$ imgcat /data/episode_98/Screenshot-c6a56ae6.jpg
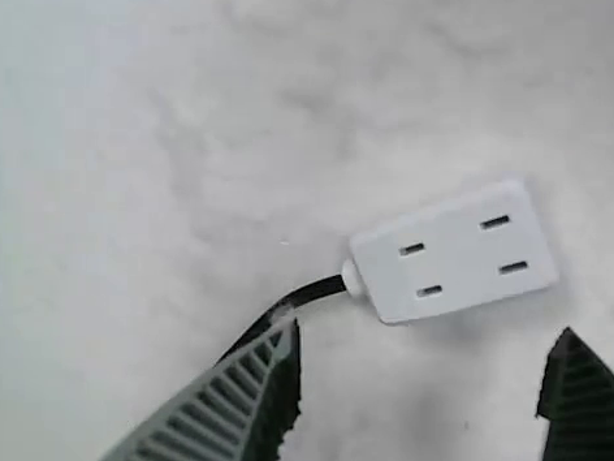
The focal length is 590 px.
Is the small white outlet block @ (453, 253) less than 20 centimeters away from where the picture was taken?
yes
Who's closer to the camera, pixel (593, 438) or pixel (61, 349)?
Pixel (593, 438) is closer to the camera.
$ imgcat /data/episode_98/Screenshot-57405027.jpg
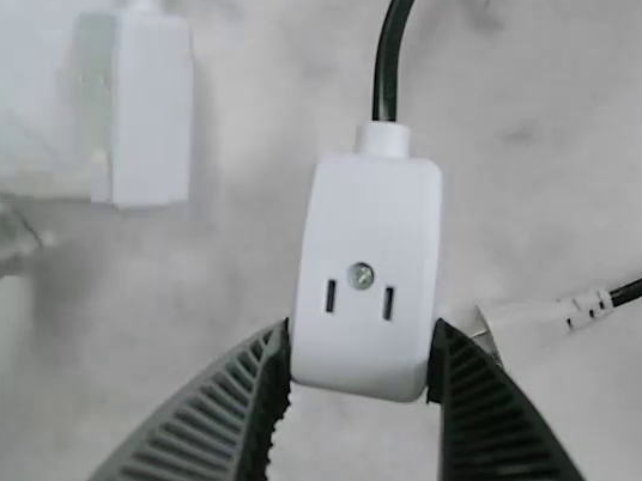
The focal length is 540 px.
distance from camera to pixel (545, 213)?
That's 16.1 centimeters.
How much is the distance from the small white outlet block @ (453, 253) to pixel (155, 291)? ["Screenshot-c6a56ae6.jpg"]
~11.8 centimeters
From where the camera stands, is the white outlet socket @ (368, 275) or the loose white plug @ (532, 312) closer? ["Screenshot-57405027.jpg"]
Pretty sure it's the white outlet socket.
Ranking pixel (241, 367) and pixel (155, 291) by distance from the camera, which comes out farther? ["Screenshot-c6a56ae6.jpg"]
pixel (155, 291)
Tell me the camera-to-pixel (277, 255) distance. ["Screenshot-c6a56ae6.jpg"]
I'd say 18.8 centimeters.
